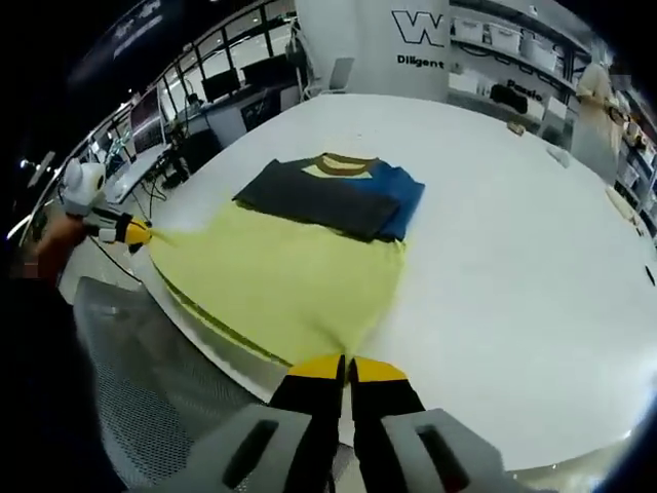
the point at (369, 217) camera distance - 13 inches
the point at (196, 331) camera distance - 10 inches
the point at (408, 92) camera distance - 75 inches
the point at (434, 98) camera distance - 71 inches
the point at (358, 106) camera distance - 29 inches
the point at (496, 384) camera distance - 6 inches
